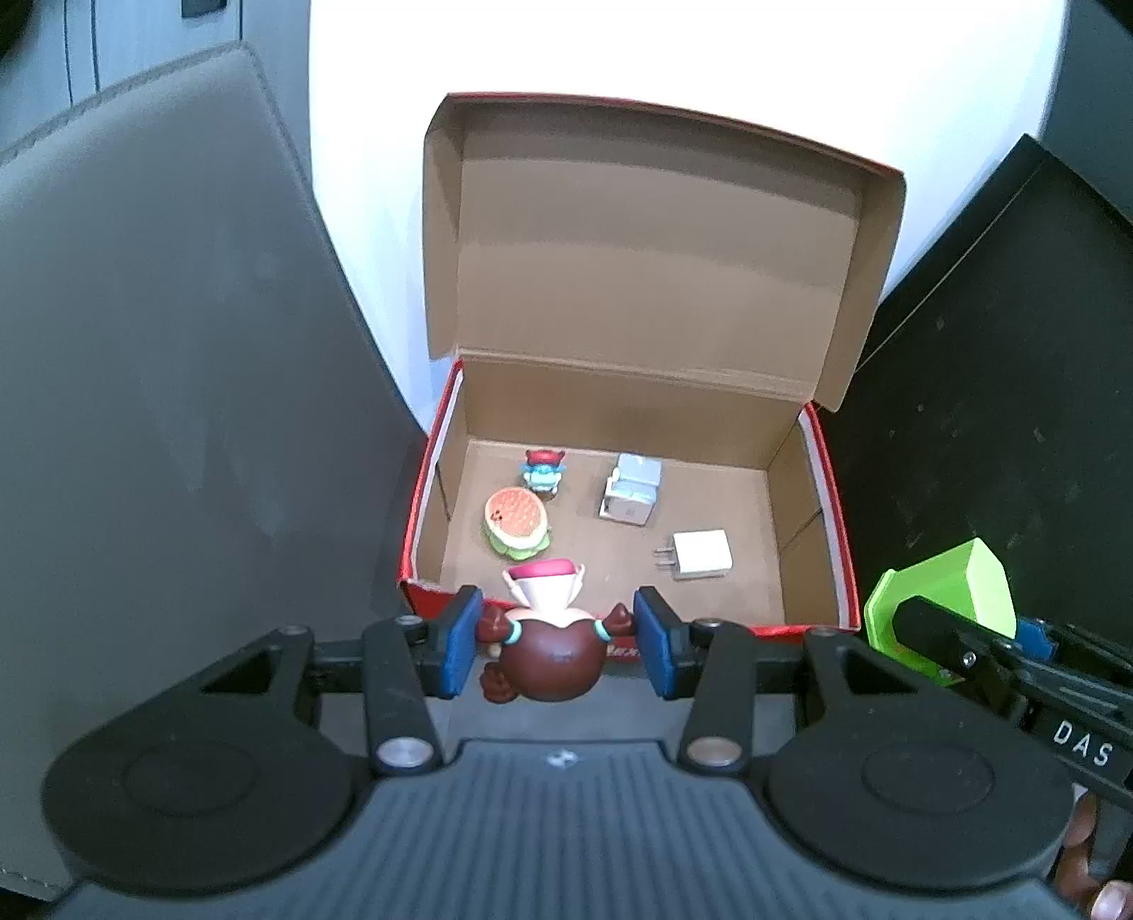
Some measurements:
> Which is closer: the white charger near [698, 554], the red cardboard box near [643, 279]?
The red cardboard box
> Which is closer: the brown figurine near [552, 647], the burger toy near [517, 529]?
The brown figurine
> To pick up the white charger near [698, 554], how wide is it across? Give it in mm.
39 millimetres
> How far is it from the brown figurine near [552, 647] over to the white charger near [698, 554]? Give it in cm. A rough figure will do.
26 centimetres
